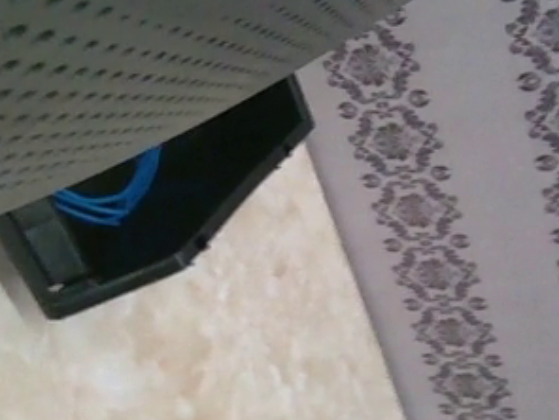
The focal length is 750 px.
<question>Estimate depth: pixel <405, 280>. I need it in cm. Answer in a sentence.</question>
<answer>The depth of pixel <405, 280> is 60.4 cm.</answer>
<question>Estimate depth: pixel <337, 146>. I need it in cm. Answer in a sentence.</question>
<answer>The depth of pixel <337, 146> is 56.6 cm.</answer>
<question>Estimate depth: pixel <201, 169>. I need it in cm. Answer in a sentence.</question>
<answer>The depth of pixel <201, 169> is 42.0 cm.</answer>
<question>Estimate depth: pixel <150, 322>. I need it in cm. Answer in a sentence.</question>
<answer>The depth of pixel <150, 322> is 42.7 cm.</answer>
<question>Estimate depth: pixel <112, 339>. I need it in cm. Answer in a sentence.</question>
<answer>The depth of pixel <112, 339> is 40.3 cm.</answer>
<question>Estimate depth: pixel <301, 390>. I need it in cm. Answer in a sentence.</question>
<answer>The depth of pixel <301, 390> is 54.4 cm.</answer>
